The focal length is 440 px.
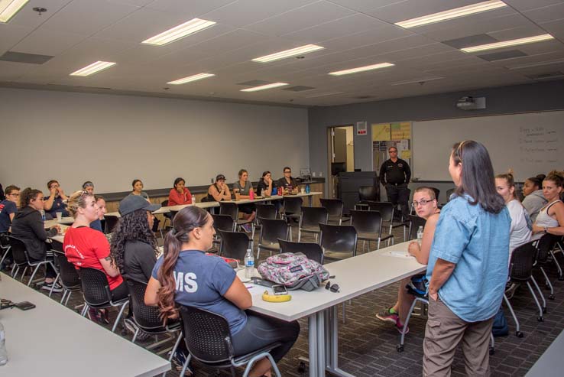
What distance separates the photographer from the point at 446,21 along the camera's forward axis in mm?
4996

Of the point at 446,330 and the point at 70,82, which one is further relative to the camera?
the point at 70,82

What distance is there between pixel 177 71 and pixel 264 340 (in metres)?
5.81

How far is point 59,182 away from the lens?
9.12 metres

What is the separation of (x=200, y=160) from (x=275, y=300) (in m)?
9.28

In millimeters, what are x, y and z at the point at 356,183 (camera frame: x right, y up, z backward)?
(1903, 117, -11359)

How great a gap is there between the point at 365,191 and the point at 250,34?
21.0 ft

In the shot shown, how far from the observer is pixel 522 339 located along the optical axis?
3.74 meters

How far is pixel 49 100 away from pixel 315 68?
18.1 ft

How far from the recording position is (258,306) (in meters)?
2.50

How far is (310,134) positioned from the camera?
14.4m

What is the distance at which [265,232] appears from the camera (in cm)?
584

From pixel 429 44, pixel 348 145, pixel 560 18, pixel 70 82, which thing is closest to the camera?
pixel 560 18

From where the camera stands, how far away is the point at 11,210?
6324mm

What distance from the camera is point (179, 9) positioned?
172 inches

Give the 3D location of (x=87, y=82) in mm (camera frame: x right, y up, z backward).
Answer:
(-3567, 1934, -8156)

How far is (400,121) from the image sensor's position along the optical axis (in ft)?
39.7

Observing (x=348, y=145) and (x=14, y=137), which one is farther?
(x=348, y=145)

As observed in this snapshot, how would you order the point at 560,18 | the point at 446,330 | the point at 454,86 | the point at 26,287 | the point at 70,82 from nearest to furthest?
the point at 446,330, the point at 26,287, the point at 560,18, the point at 70,82, the point at 454,86

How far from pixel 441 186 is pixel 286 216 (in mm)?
5153

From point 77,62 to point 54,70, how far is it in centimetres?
84

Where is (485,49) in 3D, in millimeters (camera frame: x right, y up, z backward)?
(2964, 2024, -6473)

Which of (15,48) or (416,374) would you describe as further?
(15,48)
